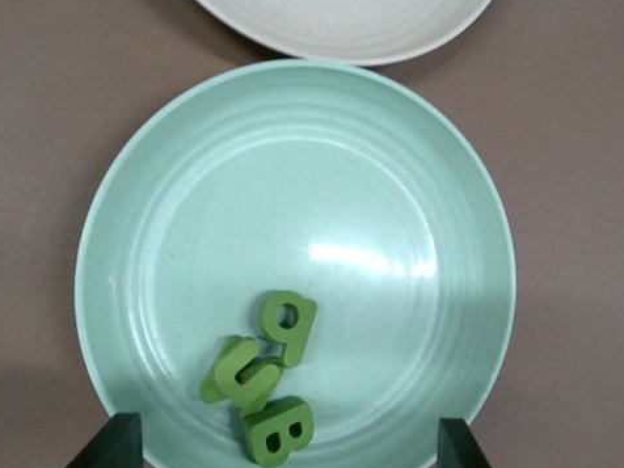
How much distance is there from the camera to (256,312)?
0.23 metres

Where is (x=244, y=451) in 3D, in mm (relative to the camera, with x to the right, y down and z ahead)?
(-30, 98, 225)

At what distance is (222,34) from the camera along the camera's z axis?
0.786 feet

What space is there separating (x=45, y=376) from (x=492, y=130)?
0.819 ft

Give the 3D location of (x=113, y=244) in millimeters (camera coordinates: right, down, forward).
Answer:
(-80, 4, 207)

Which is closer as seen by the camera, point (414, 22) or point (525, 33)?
point (414, 22)

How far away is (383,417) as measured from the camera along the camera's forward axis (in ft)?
0.80

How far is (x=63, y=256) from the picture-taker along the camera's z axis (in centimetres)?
21.9

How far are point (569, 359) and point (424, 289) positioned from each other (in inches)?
4.13

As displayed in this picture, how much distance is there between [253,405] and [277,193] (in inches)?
3.82

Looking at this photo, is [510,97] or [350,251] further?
[510,97]

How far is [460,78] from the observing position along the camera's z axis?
272mm

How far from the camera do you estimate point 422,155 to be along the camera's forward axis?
0.818ft

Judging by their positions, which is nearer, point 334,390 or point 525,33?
point 334,390

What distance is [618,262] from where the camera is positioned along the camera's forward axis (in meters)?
0.30

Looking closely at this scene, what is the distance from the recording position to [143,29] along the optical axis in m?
0.23

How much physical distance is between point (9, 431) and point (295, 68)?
7.67 inches

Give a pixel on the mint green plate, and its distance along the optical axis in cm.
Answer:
(332, 180), 24.6 cm
